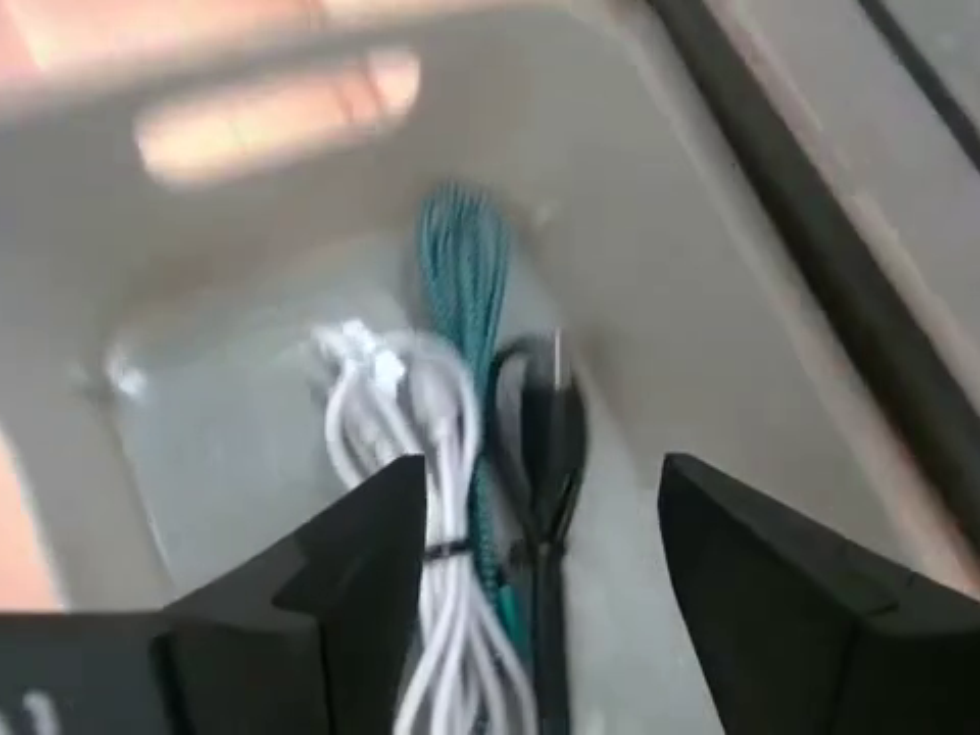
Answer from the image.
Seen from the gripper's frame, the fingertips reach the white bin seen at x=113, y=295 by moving 11.0 cm to the left, 1.2 cm up and 7.7 cm forward.
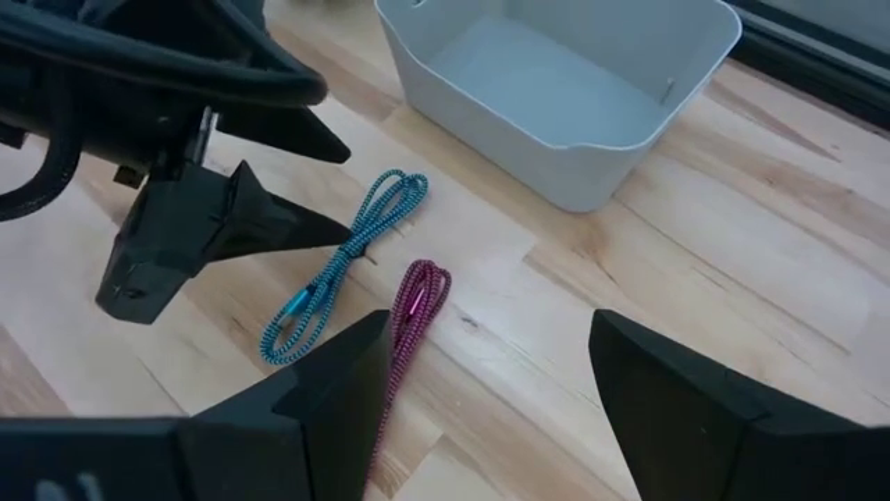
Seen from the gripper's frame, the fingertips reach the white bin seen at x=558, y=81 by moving 7.2 cm to the right, 5.7 cm up and 27.8 cm forward.
